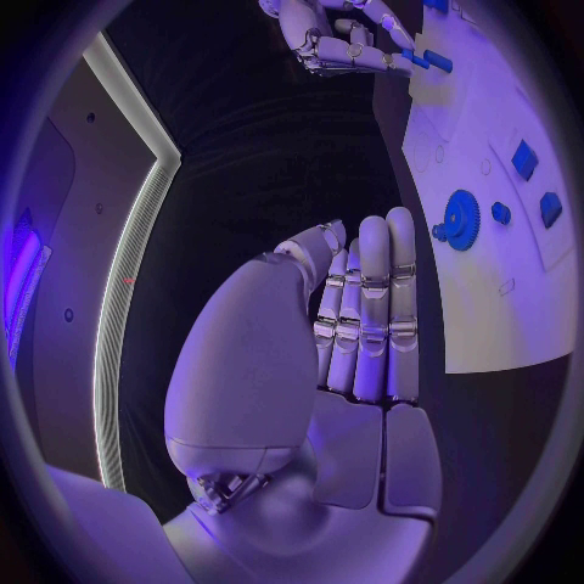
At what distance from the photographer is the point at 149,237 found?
102.5 centimetres

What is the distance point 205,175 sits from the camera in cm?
101.1

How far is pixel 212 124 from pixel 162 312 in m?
1.278

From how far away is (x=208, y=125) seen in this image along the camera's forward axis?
1049 mm

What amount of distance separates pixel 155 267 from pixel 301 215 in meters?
1.043

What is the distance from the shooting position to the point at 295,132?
83.8 centimetres

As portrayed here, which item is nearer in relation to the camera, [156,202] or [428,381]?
[428,381]

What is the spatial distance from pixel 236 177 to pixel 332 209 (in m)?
0.637

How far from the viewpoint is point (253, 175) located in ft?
2.814

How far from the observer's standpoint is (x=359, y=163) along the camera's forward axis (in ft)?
2.288

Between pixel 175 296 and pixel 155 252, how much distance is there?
461 millimetres

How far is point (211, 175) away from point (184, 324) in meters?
0.838

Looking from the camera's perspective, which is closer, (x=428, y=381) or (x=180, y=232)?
(x=428, y=381)

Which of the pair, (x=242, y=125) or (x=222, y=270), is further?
(x=242, y=125)

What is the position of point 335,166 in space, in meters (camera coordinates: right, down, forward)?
(0.209, -0.513, 0.728)

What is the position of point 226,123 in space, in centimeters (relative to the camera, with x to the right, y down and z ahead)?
(-54.4, -109.9, 100.6)

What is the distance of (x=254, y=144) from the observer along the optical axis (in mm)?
913

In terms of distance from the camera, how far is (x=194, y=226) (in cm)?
90.1

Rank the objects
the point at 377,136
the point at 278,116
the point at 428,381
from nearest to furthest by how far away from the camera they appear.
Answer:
the point at 428,381 < the point at 377,136 < the point at 278,116

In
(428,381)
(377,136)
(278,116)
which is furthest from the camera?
(278,116)

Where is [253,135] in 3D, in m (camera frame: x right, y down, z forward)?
(-0.280, -0.873, 0.930)

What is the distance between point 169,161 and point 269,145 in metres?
1.141

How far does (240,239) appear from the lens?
77.9 cm
